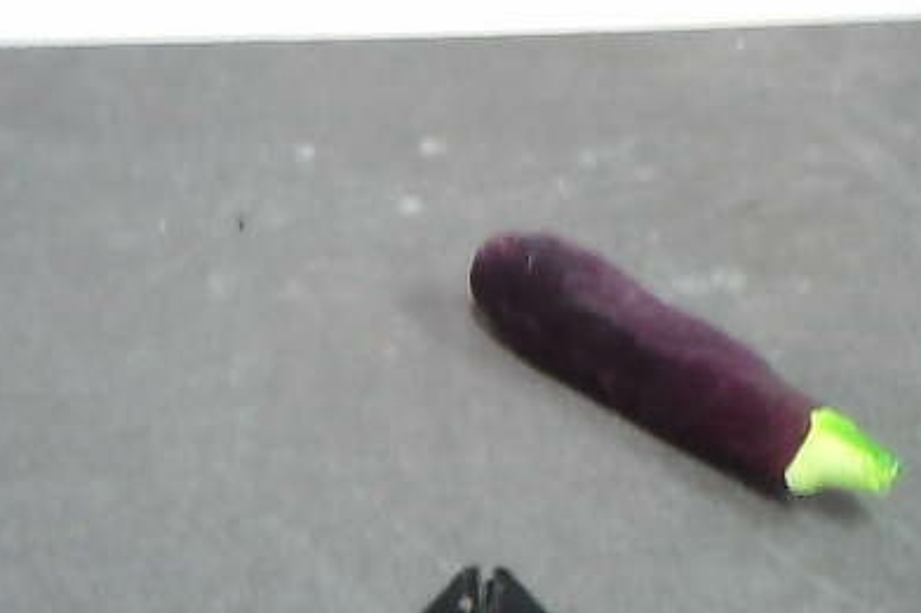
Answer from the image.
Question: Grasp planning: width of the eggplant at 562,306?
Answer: 1.5 inches.

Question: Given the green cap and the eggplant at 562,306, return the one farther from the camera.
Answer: The eggplant.

